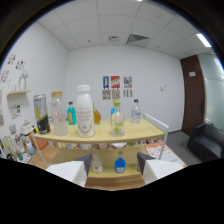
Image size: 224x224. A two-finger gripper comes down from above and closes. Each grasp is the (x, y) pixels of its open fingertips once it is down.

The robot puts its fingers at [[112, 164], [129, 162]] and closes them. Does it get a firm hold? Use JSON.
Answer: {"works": false, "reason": "misses"}

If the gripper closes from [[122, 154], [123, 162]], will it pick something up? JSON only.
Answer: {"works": true}

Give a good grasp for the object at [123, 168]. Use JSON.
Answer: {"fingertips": [[112, 160], [128, 158]]}

